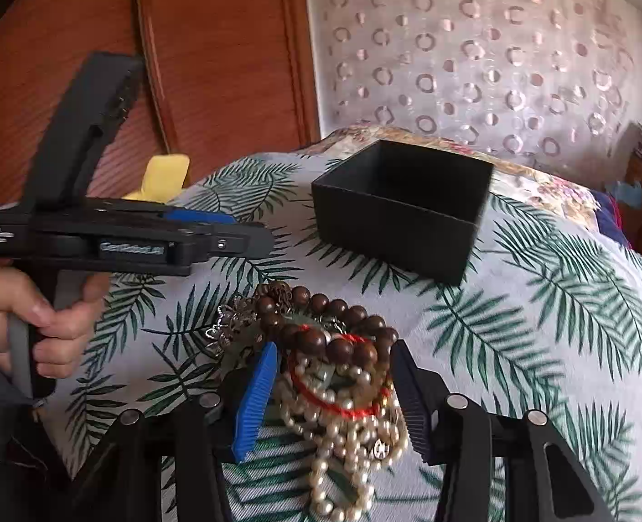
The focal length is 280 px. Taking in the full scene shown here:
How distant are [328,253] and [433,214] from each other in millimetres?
98

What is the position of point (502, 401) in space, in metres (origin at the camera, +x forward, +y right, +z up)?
(0.121, 0.104, -0.079)

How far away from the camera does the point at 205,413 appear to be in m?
0.07

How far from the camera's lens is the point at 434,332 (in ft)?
0.54

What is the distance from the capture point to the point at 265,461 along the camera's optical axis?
117 mm

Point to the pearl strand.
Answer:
[344,444]

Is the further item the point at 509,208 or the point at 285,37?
the point at 285,37

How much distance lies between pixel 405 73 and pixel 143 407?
7.194 feet

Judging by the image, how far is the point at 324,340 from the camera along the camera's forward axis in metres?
0.13

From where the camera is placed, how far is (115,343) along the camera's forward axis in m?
0.19

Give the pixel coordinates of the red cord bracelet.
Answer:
(318, 403)

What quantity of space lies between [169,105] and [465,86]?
177.5cm

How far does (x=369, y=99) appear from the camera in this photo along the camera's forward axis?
1908mm

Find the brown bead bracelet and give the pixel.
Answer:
(334, 330)

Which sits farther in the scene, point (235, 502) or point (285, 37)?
point (285, 37)

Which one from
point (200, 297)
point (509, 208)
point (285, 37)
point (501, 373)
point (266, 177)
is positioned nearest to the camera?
point (501, 373)

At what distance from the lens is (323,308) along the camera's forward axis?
0.548 ft

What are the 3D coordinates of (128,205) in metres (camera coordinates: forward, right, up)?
(0.158, -0.133, 0.040)

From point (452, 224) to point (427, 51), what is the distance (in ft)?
6.61

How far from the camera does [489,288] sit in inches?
7.30
